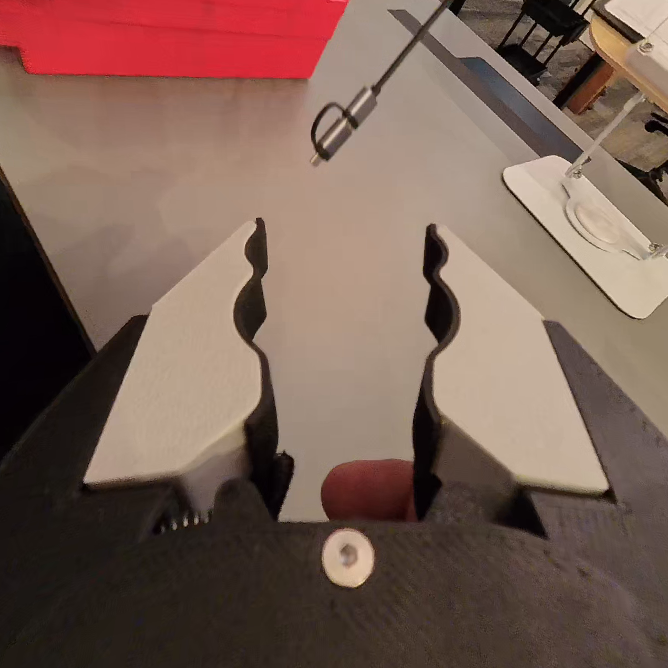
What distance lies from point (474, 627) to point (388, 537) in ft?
0.039

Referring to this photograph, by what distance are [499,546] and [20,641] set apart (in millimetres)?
52

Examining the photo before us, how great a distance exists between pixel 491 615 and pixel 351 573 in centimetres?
1.6

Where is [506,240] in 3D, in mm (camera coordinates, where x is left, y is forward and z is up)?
(-182, 429, 105)

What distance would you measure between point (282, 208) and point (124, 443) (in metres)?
0.298

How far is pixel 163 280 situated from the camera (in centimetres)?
27.9

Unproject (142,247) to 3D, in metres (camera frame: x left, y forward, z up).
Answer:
(0.129, 0.283, 0.063)

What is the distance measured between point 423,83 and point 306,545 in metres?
0.613

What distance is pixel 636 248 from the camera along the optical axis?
1.637 feet

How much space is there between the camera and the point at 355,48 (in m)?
0.507

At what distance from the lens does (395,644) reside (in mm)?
49

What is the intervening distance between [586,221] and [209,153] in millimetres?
433

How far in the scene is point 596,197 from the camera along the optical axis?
1.753 ft

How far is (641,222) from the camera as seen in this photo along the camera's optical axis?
21.89 inches

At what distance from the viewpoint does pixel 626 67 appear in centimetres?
36.3

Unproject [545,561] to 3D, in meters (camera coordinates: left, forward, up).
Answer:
(-0.025, 0.054, -0.025)

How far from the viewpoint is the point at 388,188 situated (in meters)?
0.400

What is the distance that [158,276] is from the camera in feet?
0.916
